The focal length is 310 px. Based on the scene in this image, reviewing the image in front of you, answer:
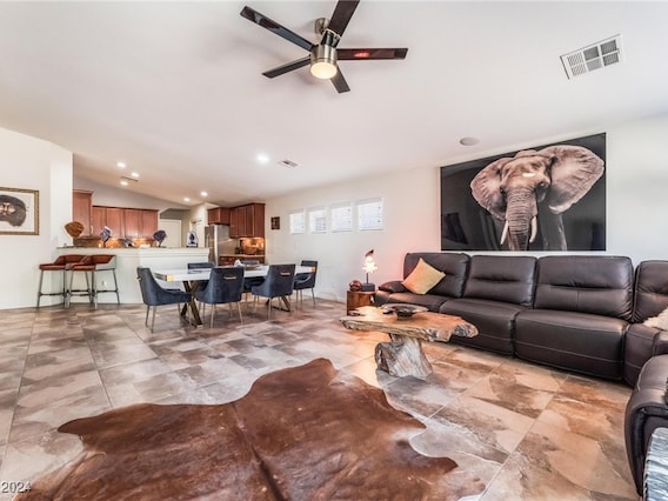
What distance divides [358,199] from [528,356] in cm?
384

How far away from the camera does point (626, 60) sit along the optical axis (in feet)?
7.49

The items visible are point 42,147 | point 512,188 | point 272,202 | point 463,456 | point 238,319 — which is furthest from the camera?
point 272,202

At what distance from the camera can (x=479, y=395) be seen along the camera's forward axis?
89.7 inches

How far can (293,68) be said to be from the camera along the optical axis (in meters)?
2.30

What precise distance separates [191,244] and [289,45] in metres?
5.08

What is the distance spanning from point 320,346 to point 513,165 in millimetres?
3259

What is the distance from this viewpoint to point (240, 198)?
813 centimetres

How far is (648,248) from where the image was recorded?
9.93ft

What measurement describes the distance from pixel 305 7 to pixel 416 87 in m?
1.25

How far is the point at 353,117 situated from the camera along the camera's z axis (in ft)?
11.7

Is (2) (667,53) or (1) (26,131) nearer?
(2) (667,53)

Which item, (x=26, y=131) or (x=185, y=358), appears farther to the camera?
(x=26, y=131)

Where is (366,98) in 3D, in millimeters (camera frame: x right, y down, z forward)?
(339, -1563, 3155)

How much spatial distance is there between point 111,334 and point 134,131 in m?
2.89

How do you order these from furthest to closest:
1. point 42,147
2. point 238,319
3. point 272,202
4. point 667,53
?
point 272,202
point 42,147
point 238,319
point 667,53

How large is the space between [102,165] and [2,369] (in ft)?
18.1

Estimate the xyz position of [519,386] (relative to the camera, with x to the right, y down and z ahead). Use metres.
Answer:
(1.49, 1.09, 2.43)

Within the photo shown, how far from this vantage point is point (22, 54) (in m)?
3.14

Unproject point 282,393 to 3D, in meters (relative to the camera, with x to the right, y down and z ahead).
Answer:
(-0.38, 1.08, 2.34)

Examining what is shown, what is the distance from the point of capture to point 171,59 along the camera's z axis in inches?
112

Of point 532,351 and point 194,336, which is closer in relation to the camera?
point 532,351

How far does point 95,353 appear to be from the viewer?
10.6 ft
